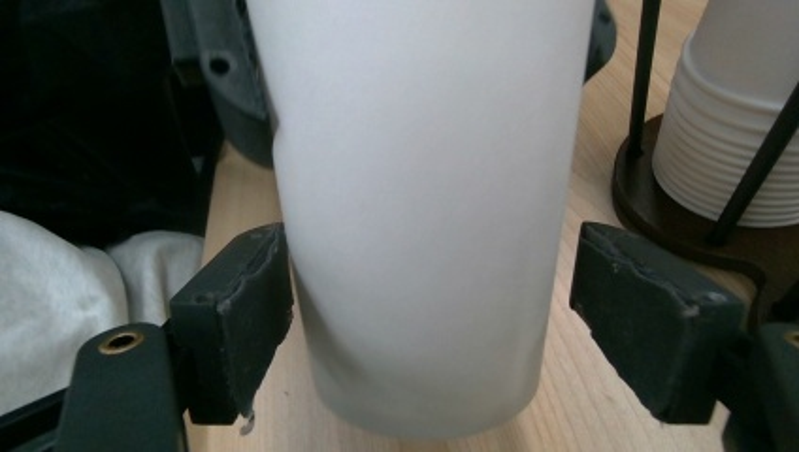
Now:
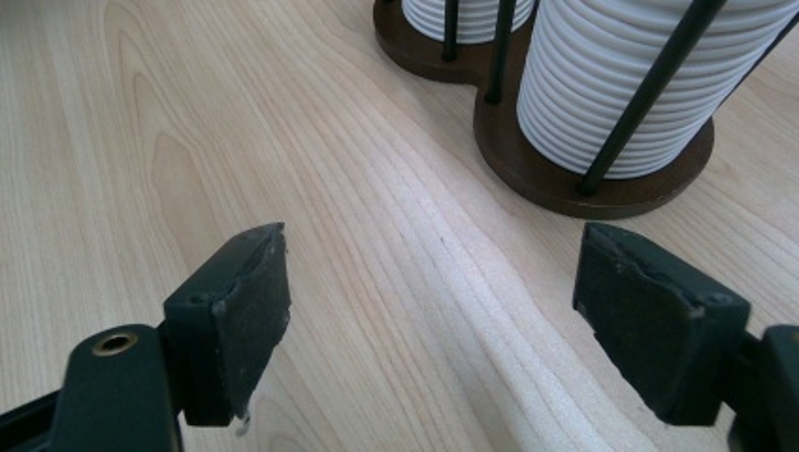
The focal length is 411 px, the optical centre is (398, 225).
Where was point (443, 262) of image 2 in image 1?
out of view
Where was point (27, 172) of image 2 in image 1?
hidden
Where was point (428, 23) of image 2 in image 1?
[692, 197]
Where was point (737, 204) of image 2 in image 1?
out of view
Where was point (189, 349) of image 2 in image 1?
on the gripper
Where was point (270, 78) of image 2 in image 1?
hidden
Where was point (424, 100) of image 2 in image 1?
hidden
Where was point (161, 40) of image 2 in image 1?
hidden
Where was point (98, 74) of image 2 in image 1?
hidden
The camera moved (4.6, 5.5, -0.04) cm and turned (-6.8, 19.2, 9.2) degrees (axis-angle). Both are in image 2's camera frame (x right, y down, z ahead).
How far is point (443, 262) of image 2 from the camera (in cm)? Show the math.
In image 1: out of view, so can't triangulate
Estimated depth ≈ 17.6 cm
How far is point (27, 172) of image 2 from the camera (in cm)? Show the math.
In image 1: hidden, so can't triangulate
Estimated depth ≈ 22.3 cm
